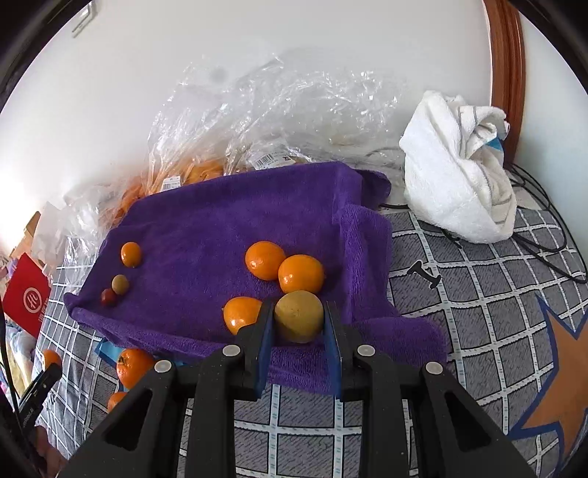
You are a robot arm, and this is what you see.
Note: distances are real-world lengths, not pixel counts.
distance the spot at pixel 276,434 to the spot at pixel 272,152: 30 cm
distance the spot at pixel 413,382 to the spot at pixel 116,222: 45 cm
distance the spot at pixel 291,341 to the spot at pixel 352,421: 7 cm
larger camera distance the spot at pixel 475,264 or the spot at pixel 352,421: the spot at pixel 475,264
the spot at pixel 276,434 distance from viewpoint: 11 cm
